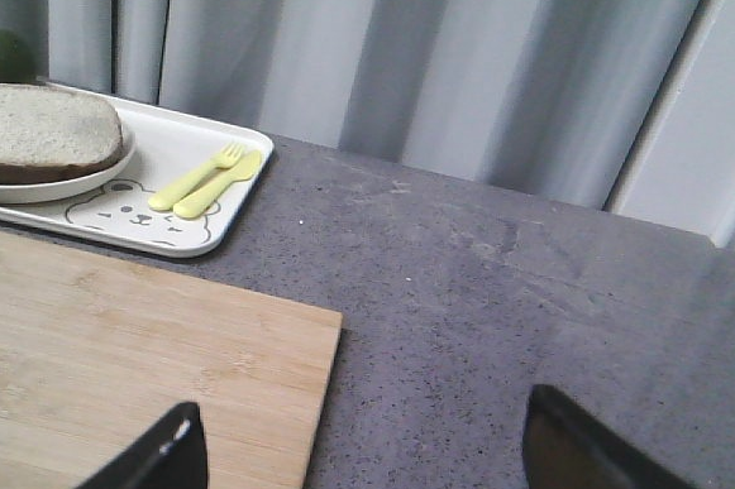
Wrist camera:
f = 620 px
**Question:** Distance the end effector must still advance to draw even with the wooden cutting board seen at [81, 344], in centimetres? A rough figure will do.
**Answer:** 23

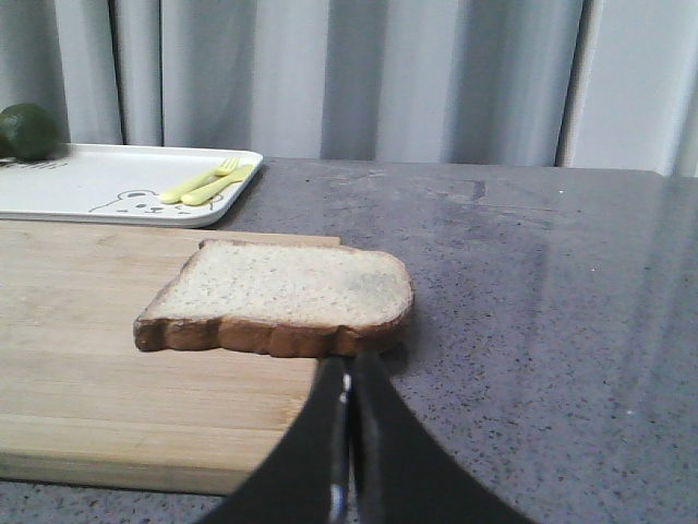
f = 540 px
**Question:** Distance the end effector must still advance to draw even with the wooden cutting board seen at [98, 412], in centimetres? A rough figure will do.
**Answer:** 9

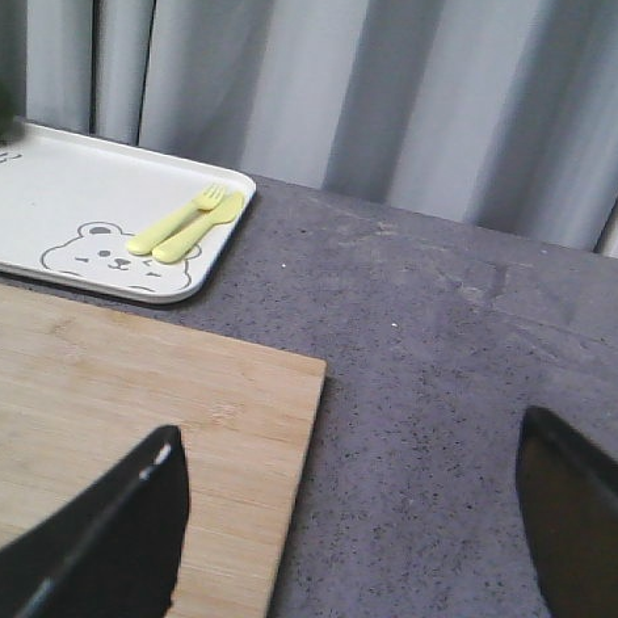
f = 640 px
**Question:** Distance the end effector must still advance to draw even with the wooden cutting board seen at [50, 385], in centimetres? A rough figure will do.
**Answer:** 23

